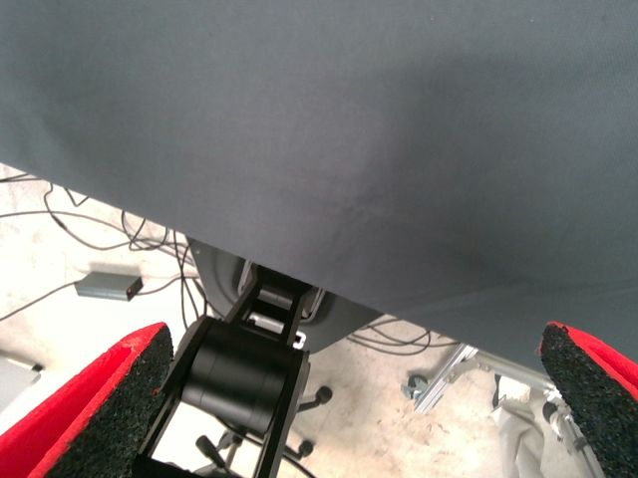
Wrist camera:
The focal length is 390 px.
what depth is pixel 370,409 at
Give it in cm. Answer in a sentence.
Seen from the camera, pixel 370,409 lies at a depth of 163.8 cm.
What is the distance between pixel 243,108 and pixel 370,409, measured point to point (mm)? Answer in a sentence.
Pixel 243,108 and pixel 370,409 are 1651 mm apart.
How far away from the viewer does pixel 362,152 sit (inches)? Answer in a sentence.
Pixel 362,152 is at a depth of 8.1 in.
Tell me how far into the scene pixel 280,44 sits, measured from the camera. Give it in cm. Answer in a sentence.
The depth of pixel 280,44 is 18.5 cm.
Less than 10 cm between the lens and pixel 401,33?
No
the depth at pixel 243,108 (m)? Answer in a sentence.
The depth of pixel 243,108 is 0.202 m.
